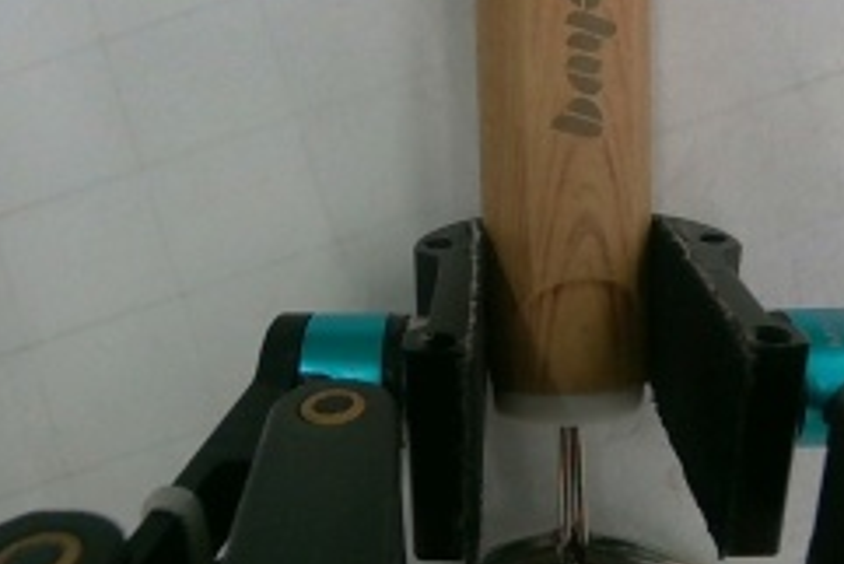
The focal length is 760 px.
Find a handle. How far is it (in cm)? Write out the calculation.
Position in the image: (565, 43)
Edges: (481, 115), (649, 115)
Span in the image = 649 - 481 = 168 px
Physical span ≈ 1.9 cm
Depth = focal length · physical span / span in the image = 760 · 1.9 / 168 = 8.6 cm
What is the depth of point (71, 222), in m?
0.111
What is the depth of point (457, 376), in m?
0.068
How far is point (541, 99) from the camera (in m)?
0.085
